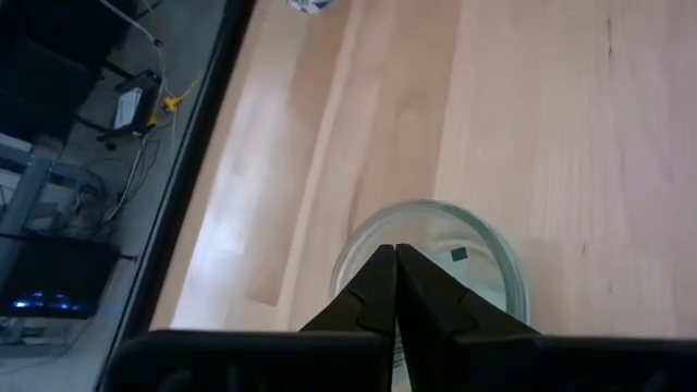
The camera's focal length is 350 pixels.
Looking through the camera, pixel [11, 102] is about 120.2 inches away.
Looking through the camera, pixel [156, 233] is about 12.1 inches away.
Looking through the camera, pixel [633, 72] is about 5.8 inches away.
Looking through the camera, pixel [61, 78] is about 128.8 inches away.
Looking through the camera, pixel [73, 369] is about 80.1 inches away.
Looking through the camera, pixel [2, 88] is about 117.9 inches away.
